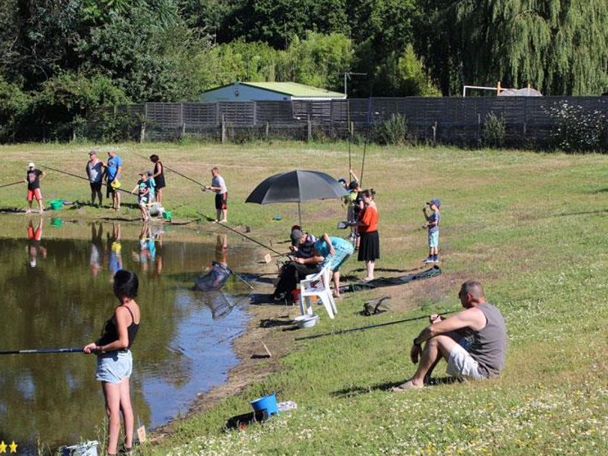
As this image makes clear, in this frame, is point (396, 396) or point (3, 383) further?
point (3, 383)

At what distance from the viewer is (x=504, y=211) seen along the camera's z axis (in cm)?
2716

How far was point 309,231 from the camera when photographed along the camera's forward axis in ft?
87.0

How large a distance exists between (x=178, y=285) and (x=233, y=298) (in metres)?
1.84

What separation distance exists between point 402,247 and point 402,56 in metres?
50.3

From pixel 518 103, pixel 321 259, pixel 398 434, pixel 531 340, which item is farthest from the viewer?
pixel 518 103

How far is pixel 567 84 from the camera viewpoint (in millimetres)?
46531

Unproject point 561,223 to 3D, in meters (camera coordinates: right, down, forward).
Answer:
(6.01, -0.11, 23.06)

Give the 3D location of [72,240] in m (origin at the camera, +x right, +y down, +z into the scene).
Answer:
(-6.31, 0.34, 26.89)

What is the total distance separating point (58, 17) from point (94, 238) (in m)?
27.2

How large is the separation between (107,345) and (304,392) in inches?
118

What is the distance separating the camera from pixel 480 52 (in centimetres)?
4822

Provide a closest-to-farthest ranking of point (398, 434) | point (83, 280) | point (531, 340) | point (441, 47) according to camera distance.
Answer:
point (398, 434) → point (531, 340) → point (83, 280) → point (441, 47)

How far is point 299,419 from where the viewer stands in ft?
32.3

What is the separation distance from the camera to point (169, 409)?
1236 centimetres

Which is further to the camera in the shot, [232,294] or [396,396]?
[232,294]

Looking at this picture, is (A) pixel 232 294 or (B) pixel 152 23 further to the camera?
(B) pixel 152 23

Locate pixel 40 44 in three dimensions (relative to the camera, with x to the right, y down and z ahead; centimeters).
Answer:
(-1397, -973, 5251)

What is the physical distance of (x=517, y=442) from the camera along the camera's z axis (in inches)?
310

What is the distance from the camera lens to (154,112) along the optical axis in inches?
1981

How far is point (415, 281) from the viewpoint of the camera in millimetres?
18347

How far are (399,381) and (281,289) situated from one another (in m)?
7.64

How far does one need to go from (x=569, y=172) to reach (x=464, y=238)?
12.1 m
